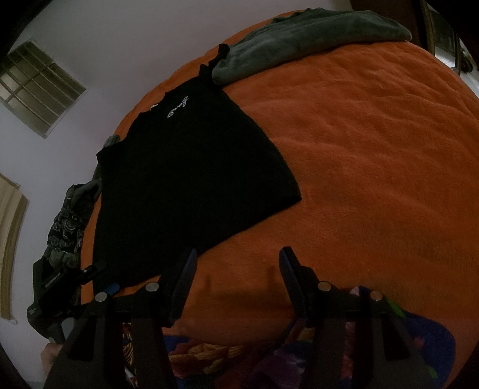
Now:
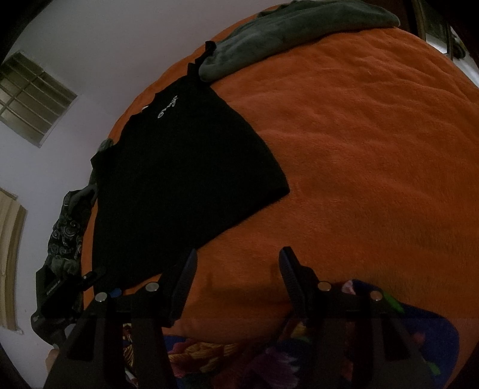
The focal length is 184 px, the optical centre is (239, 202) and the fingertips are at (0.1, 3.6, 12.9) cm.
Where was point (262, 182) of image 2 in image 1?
[274, 188]
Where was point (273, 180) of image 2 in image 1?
[285, 187]
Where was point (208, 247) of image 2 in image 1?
[216, 249]
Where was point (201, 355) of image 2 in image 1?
[206, 356]
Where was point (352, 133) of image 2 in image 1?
[363, 146]
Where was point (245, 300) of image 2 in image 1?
[252, 303]
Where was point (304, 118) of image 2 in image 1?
[317, 128]
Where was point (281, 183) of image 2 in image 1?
[293, 191]
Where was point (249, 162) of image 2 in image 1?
[261, 169]
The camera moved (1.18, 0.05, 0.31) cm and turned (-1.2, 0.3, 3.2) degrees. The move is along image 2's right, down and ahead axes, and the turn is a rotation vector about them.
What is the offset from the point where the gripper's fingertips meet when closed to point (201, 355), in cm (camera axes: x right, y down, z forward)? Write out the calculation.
Match in image 1: (206, 356)
Lens distortion: too large to triangulate
Depth ≈ 14.1 cm
Right of the camera ≈ -3.9 cm
Down from the camera ≈ 16.0 cm
From the fingertips = (right, down, depth) - fingertips = (-3.9, 16.0, 14.1) - (0.1, 3.6, 12.9) = (-4.0, 12.4, 1.2) cm
Between the fingers? no
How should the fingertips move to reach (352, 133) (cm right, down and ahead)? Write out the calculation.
Match in image 1: (363, 146)
Lens distortion: too large to triangulate
Depth ≈ 16.7 cm
Right of the camera ≈ 12.7 cm
Down from the camera ≈ -7.7 cm
From the fingertips = (right, down, depth) - fingertips = (12.7, -7.7, 16.7) - (0.1, 3.6, 12.9) = (12.6, -11.3, 3.8) cm
Between the fingers? no
